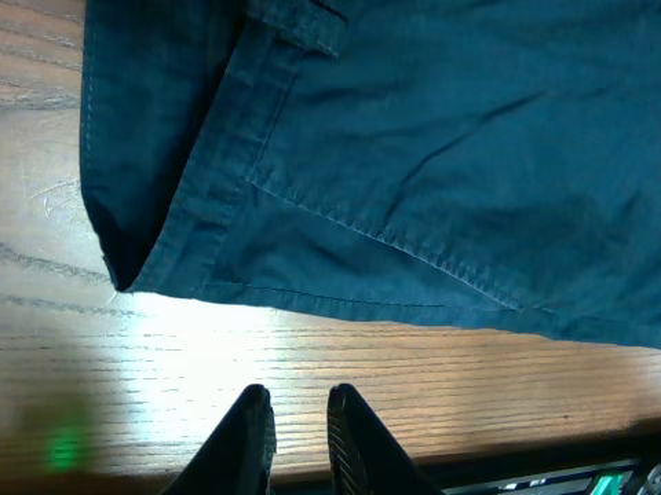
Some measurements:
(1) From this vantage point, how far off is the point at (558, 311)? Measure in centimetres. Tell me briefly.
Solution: 26.1cm.
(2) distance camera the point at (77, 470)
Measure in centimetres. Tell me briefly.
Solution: Approximately 21.1cm.
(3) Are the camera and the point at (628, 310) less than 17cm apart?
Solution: No
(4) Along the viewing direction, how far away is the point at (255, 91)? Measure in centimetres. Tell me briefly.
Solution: 15.6cm.
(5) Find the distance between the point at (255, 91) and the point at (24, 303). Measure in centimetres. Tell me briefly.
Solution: Straight line: 12.5cm.
